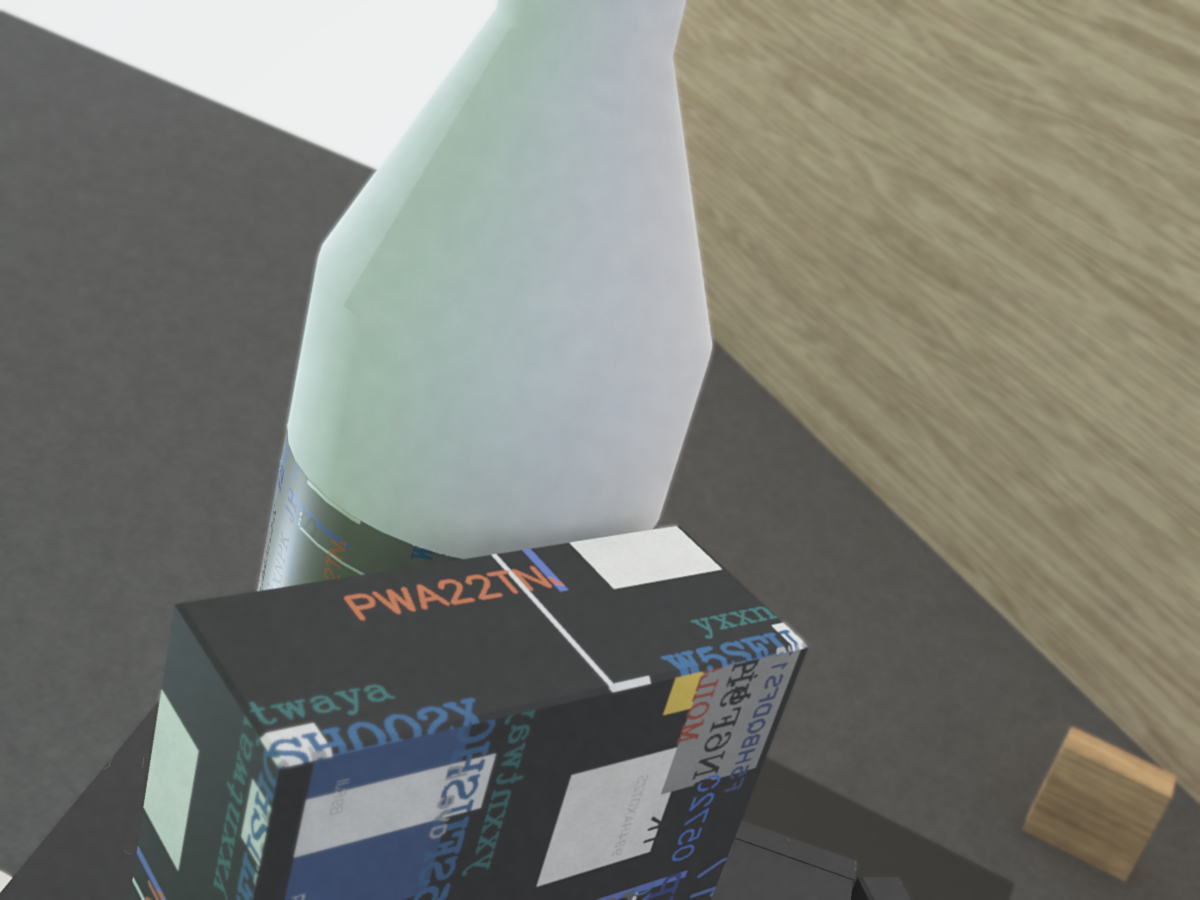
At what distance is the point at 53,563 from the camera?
3020 mm

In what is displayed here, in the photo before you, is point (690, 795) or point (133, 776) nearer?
point (690, 795)

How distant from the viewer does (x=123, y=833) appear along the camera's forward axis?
16.08 inches

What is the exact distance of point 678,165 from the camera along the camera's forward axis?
278 millimetres

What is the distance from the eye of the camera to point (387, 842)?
0.231 m

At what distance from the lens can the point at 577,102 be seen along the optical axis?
0.861ft

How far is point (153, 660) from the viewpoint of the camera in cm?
284.8

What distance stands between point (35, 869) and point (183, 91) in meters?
5.442

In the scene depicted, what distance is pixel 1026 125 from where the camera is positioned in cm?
365.7

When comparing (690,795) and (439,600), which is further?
(690,795)

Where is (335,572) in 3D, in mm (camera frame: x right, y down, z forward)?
(-49, 23, 292)

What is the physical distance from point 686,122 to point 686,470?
137.9cm

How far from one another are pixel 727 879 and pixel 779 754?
8.795 ft

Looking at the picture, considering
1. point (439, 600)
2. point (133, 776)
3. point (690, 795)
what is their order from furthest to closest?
point (133, 776)
point (690, 795)
point (439, 600)

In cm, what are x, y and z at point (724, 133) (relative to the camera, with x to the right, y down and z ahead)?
(37.0, -94.0, 470.2)

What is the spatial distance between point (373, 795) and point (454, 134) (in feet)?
0.367

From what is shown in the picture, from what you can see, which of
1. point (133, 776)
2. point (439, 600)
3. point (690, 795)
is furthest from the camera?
point (133, 776)

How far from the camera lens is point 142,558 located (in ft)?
10.184

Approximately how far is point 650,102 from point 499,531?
7.9 cm

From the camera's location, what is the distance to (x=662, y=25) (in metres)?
0.265

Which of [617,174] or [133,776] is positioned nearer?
[617,174]

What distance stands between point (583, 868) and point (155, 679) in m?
2.680

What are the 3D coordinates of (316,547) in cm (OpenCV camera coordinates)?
(-5.3, 1.8, 29.4)
